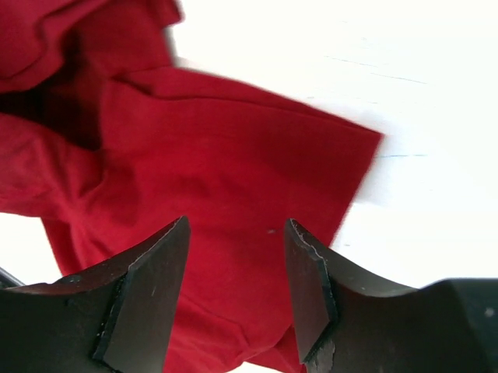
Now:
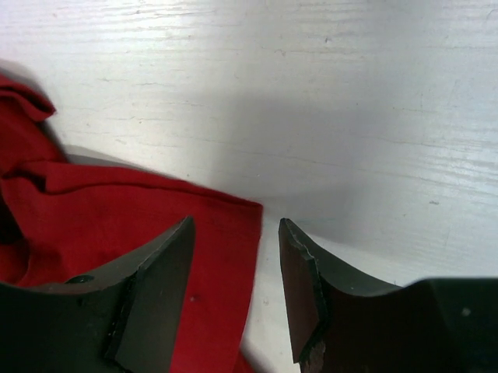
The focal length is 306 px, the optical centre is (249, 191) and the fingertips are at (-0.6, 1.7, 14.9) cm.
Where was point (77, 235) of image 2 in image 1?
[162, 152]
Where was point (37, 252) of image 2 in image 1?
[113, 166]
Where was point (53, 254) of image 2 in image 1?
[128, 170]
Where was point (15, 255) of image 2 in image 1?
[93, 163]
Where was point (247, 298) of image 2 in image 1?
[333, 232]
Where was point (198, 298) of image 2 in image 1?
[279, 230]
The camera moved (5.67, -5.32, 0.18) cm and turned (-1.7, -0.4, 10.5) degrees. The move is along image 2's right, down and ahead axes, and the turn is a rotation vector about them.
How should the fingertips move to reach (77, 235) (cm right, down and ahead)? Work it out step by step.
Match in image 1: (162, 152)
Lens distortion: small
Corrected for the turn = (162, 152) rotated by (1.7, 0.4, -10.5) degrees = (158, 159)
Parallax in x = 158 - 77 = 81 px
Pixels from centre = 158 - 249 = -91 px
Depth = (focal length * move right - pixels from centre * move ahead) / parallax = (306 * 5.67 - (-91) * 0.18) / 81 = (1735.02 - (-16.38)) / 81 = 1751.4 / 81 = 21.6 cm
Right of the camera = (x - centre x) * depth / focal length = (77 - 249) * 21.6 / 306 = -12.1 cm
Down from the camera = (y - centre y) * depth / focal length = (235 - 191) * 21.6 / 306 = 3.1 cm
From the fingertips = (right, down, depth) - fingertips = (-12.1, 3.1, 21.6) - (-0.6, 1.7, 14.9) = (-11.5, 1.4, 6.7) cm
If I closed now, would that point be between the fingertips? no
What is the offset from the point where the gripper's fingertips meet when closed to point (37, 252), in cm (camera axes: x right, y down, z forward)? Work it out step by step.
Match in image 1: (113, 166)
Lens distortion: small
Corrected for the turn = (113, 166) rotated by (1.7, 0.4, -10.5) degrees = (112, 182)
Parallax in x = 112 - 37 = 75 px
Pixels from centre = 112 - 249 = -137 px
Depth = (focal length * move right - pixels from centre * move ahead) / parallax = (306 * 5.67 - (-137) * 0.18) / 75 = (1735.02 - (-24.66)) / 75 = 1759.68 / 75 = 23.5 cm
Right of the camera ~ -16.5 cm
Down from the camera ~ 4.8 cm
From the fingertips = (right, down, depth) - fingertips = (-16.5, 4.8, 23.5) - (-0.6, 1.7, 14.9) = (-15.9, 3.1, 8.6) cm
If I closed now, would that point be between the fingertips? no
